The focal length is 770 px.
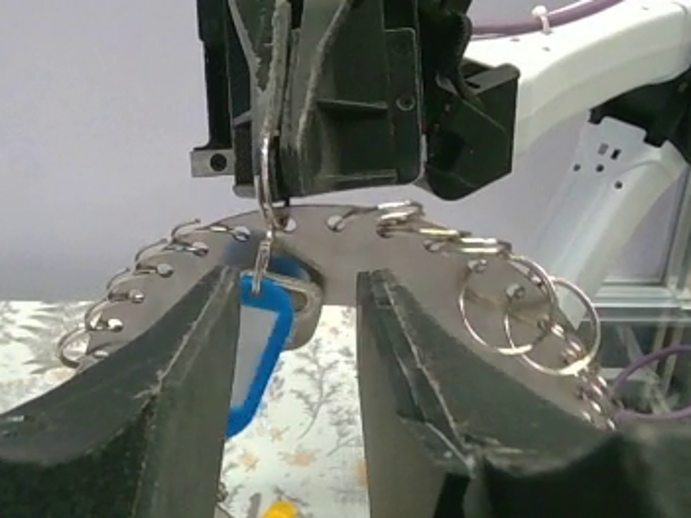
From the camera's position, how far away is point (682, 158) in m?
0.534

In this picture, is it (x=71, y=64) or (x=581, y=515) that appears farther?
(x=71, y=64)

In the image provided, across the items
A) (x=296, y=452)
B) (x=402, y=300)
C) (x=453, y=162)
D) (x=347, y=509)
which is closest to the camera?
(x=402, y=300)

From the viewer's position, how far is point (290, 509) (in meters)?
0.643

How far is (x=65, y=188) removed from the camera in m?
0.855

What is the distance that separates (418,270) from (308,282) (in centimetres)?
2.6

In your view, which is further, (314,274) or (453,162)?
(453,162)

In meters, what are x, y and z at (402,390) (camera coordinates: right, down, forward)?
(0.007, 0.015, 0.093)

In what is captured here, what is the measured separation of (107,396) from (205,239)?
0.099 metres

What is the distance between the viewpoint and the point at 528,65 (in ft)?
1.309

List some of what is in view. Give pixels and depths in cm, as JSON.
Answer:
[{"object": "blue key", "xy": [252, 345], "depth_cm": 17.4}]

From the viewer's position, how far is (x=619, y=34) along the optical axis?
44.0 centimetres

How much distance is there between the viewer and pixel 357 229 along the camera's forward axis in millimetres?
177

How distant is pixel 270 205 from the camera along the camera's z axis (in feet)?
0.564

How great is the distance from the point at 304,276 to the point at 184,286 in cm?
3.0

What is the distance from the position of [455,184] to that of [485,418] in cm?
30.3

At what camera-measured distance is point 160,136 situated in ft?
2.693

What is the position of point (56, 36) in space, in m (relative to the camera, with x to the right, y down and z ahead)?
(-0.298, -0.229, 0.756)
